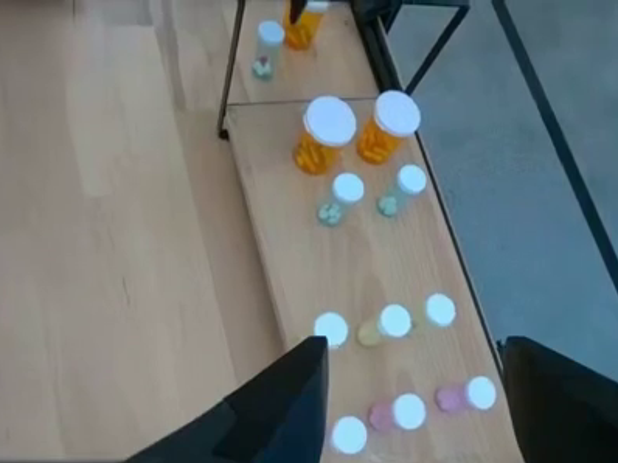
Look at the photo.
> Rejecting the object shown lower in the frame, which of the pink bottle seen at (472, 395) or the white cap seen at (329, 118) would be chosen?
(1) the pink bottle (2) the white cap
(2)
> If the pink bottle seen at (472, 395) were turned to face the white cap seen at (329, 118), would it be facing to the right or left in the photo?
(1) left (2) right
(1)
